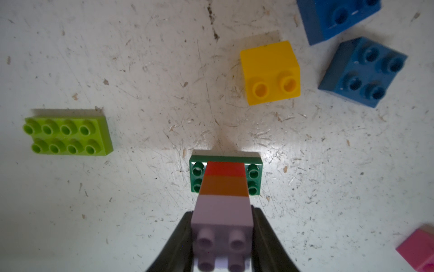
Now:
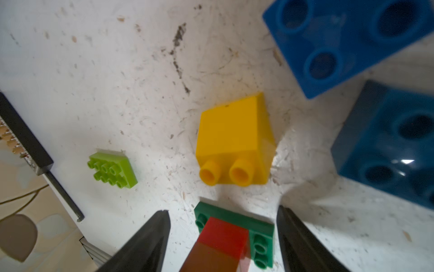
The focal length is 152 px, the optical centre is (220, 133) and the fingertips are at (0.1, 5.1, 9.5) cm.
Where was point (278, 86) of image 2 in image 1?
[293, 41]
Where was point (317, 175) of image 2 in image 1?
[307, 109]
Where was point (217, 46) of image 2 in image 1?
[253, 2]
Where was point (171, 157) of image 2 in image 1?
[179, 108]
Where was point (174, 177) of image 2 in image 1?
[175, 133]
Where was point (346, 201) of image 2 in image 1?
[321, 126]
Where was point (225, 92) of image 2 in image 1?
[253, 42]
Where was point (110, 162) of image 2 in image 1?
[79, 120]
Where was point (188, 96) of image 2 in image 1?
[215, 43]
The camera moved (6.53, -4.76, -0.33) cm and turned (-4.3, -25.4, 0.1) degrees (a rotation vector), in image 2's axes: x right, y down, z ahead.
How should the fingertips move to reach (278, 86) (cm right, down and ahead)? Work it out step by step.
Match in image 1: (293, 41)
Lens distortion: small
Without the rotation = (293, 41) rotated by (4.3, 25.4, -0.1) degrees = (419, -23)
Parallax in x = 419 − 278 = 141 px
Pixels from centre = 419 − 220 = 199 px
Depth = (focal length × move right − pixels from centre × move ahead) / parallax = (152 × 6.53 − 199 × (-0.33)) / 141 = (992.56 − (-65.67)) / 141 = 1058.23 / 141 = 7.5 cm
Right of the camera = (x − centre x) × depth / focal length = (278 − 220) × 7.5 / 152 = 2.9 cm
Down from the camera = (y − centre y) × depth / focal length = (86 − 133) × 7.5 / 152 = -2.3 cm
From the fingertips = (right, down, depth) − fingertips = (2.9, -2.3, 7.5) − (0.1, 5.1, 9.5) = (2.8, -7.4, -2.0) cm
Between the fingers? no
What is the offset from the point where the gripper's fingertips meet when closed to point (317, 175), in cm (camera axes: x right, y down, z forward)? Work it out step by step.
Match in image 1: (307, 109)
Lens distortion: small
Without the rotation = (307, 109) rotated by (4.3, 25.4, -0.1) degrees = (443, 81)
Parallax in x = 443 − 317 = 126 px
Pixels from centre = 443 − 220 = 223 px
Depth = (focal length × move right − pixels from centre × move ahead) / parallax = (152 × 6.53 − 223 × (-0.33)) / 126 = (992.56 − (-73.59)) / 126 = 1066.15 / 126 = 8.5 cm
Right of the camera = (x − centre x) × depth / focal length = (317 − 220) × 8.5 / 152 = 5.4 cm
Down from the camera = (y − centre y) × depth / focal length = (175 − 133) × 8.5 / 152 = 2.3 cm
From the fingertips = (right, down, depth) − fingertips = (5.4, 2.3, 8.5) − (0.1, 5.1, 9.5) = (5.3, -2.8, -1.0) cm
Between the fingers? no
